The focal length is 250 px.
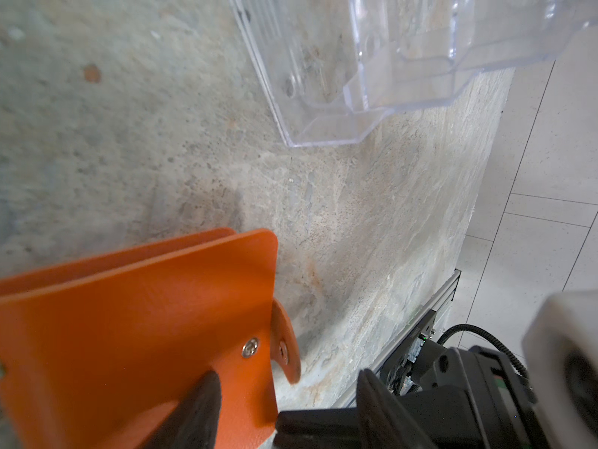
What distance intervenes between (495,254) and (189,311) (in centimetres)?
68.5

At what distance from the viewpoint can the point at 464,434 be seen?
9.2cm

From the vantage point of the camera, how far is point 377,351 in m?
0.283

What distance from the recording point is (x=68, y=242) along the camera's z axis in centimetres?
6.1

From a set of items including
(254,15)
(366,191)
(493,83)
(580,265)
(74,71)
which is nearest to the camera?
(74,71)

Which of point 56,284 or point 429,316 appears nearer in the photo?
point 56,284

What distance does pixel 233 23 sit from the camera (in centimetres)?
8.1

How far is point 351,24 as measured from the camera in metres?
0.123

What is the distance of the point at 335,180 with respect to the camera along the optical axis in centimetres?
14.3

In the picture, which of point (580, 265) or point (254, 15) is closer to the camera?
point (254, 15)

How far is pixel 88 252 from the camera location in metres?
0.064

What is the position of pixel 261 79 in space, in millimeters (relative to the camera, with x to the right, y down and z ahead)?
(-14, -49, 93)

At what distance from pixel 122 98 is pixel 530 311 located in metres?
0.762

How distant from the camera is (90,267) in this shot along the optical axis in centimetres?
6.3

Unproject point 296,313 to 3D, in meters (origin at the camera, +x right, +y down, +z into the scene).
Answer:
(-0.002, 0.049, 0.144)

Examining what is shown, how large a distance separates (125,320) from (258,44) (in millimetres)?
91

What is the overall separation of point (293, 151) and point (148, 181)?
62 millimetres

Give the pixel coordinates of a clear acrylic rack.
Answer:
[330,97]
